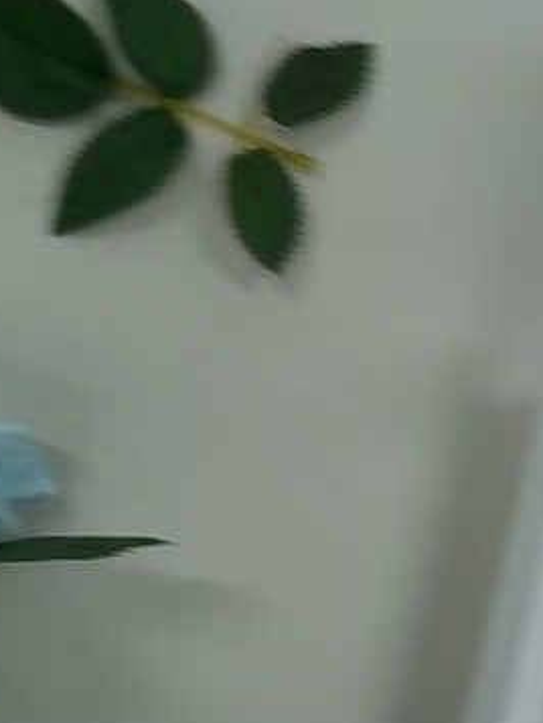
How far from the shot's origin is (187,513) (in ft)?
0.922

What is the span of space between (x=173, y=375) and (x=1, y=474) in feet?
0.231

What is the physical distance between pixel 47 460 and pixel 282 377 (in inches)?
3.51

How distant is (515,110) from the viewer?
0.299 metres

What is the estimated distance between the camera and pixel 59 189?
0.931 feet

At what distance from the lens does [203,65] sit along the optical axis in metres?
0.285

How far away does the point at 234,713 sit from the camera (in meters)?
0.278

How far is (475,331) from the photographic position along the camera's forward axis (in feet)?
0.961

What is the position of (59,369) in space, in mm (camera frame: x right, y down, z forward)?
(-76, 3, 280)

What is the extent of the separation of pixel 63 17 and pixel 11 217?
72 millimetres

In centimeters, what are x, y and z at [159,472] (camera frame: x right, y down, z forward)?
(-4.0, 4.0, 28.1)

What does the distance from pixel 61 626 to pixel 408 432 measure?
142 millimetres

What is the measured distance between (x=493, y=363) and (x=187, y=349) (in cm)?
10.9

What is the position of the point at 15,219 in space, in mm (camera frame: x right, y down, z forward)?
(-92, -51, 282)

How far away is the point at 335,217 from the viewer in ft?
0.954

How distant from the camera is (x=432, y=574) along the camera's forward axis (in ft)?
0.940

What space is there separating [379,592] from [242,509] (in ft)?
0.188

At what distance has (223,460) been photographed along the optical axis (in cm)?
28.3
